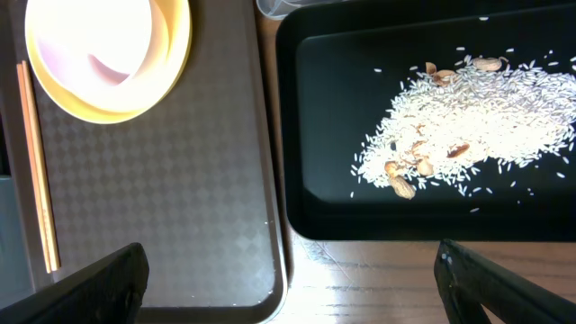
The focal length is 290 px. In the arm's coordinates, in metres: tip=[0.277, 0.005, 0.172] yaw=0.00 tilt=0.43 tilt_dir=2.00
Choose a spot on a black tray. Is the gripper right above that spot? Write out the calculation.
Black tray: pixel (345, 39)
Spot straight below the gripper: (322, 189)
Gap right in the picture: about 0.019 m
Gap up in the picture: about 0.136 m
Picture right, in the arm's axes = (cos(yaw), sin(yaw)) = (cos(0.00), sin(0.00)) = (1.000, 0.000)
Picture up, in the arm's axes = (-sin(yaw), cos(yaw)) = (0.000, 1.000)
Move = gap right * picture right + gap up * picture up = 0.019 * (1.000, 0.000) + 0.136 * (0.000, 1.000) = (0.019, 0.136) m
New position = tip + move = (0.277, 0.005) + (0.019, 0.136) = (0.296, 0.141) m
Distance to move = sqrt(0.019^2 + 0.136^2) = 0.137 m
Lined up (within 0.02 m)? 0.137 >= 0.02, so no
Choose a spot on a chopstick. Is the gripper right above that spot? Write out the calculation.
Chopstick: pixel (27, 94)
Spot straight below the gripper: (322, 189)
Gap right in the picture: about -0.330 m
Gap up in the picture: about 0.098 m
Picture right, in the arm's axes = (cos(yaw), sin(yaw)) = (cos(0.00), sin(0.00)) = (1.000, 0.000)
Picture up, in the arm's axes = (-sin(yaw), cos(yaw)) = (0.000, 1.000)
Move = gap right * picture right + gap up * picture up = -0.330 * (1.000, 0.000) + 0.098 * (0.000, 1.000) = (-0.330, 0.098) m
New position = tip + move = (0.277, 0.005) + (-0.330, 0.098) = (-0.053, 0.103) m
Distance to move = sqrt((-0.330)^2 + 0.098^2) = 0.344 m
Lined up (within 0.02 m)? 0.344 >= 0.02, so no
